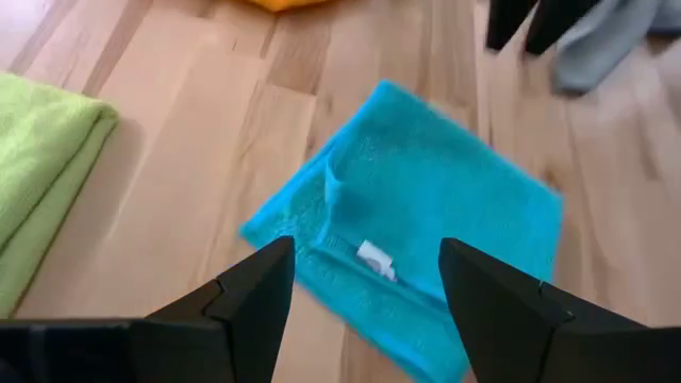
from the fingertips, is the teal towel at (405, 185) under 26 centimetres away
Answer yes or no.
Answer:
yes
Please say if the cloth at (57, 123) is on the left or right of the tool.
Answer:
left
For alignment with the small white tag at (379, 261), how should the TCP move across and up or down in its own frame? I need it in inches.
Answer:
right 0.5 and down 2.2
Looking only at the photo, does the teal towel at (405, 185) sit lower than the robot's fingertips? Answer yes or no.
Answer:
no
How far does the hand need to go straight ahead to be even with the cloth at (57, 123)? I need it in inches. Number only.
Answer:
3.4
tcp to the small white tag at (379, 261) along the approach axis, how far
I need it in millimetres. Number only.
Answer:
88
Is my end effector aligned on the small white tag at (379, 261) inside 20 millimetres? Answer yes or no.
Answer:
no
